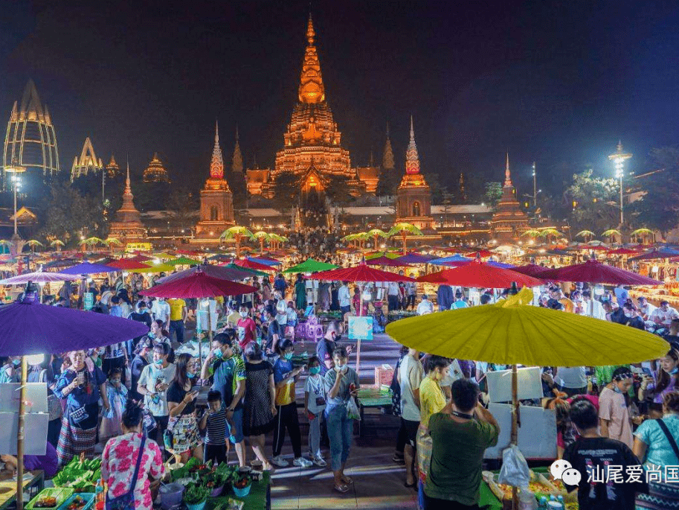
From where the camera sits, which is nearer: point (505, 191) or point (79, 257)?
point (79, 257)

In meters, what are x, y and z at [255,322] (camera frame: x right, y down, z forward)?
(-2.06, 1.63, 11.07)

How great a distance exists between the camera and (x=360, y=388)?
24.8 feet

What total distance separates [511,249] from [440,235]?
1369cm

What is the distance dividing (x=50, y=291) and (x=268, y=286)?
41.4 feet

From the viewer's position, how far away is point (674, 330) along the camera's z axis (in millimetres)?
7359

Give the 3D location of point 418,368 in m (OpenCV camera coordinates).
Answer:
(0.89, 1.29, 5.21)

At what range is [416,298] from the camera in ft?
69.7

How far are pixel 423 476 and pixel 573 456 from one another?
1316 millimetres

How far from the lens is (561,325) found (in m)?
3.29

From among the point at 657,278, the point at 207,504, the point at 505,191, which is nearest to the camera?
the point at 207,504

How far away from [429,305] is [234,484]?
286 inches

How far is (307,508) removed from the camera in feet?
16.6

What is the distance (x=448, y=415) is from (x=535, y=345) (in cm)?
82

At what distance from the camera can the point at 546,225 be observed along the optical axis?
47760 mm

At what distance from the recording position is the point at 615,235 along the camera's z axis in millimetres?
39757

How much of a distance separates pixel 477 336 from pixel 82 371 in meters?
4.86

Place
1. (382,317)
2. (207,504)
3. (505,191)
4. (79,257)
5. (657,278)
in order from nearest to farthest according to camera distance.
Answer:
(207,504), (382,317), (657,278), (79,257), (505,191)

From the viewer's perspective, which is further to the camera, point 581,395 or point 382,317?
point 382,317

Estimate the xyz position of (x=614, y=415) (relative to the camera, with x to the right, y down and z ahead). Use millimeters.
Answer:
(2912, 1694, 4910)

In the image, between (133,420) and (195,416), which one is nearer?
(133,420)

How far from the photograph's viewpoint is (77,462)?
4758mm

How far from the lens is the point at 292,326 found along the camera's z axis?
12.6 meters
